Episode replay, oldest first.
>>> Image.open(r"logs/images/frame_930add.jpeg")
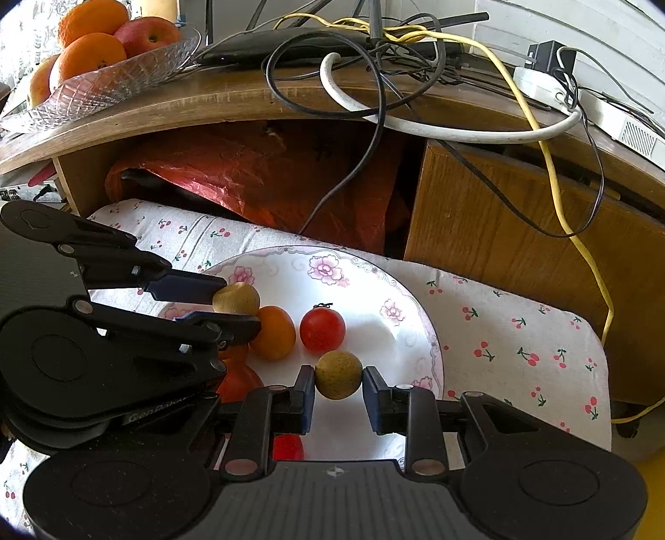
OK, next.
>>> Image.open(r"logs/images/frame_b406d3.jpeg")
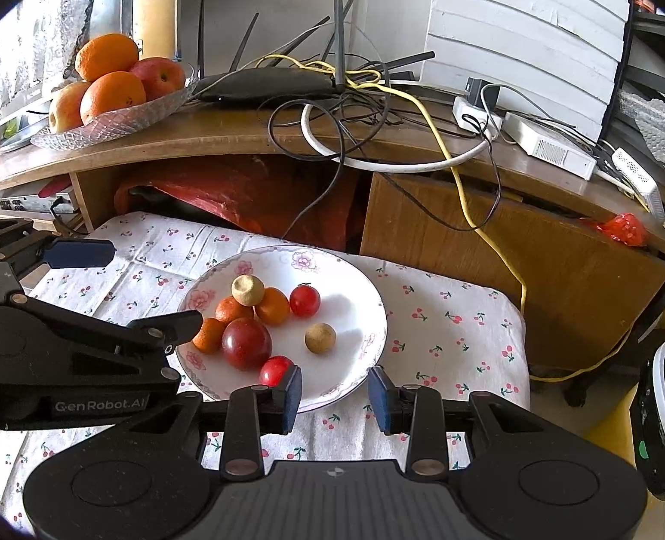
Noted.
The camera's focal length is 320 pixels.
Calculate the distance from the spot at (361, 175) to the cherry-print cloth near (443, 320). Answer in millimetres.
About 291 millimeters

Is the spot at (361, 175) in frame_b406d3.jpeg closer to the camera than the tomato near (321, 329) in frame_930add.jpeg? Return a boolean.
False

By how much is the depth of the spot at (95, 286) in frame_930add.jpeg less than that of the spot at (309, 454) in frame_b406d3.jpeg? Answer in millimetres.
83 millimeters

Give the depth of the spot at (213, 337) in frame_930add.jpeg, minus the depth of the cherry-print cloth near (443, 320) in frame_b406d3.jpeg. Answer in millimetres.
-170 millimeters

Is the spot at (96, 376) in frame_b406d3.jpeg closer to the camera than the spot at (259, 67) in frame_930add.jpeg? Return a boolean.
True

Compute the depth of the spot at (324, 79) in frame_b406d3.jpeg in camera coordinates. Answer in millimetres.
About 382 millimeters

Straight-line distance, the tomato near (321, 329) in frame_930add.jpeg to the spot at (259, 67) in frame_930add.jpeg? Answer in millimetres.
About 253 millimeters

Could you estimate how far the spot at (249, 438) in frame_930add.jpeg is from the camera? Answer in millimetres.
About 65 millimeters

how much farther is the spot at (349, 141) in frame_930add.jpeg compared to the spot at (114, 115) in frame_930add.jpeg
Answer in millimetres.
About 175 millimeters

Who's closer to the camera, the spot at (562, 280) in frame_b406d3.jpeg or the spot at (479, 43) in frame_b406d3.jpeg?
The spot at (562, 280) in frame_b406d3.jpeg

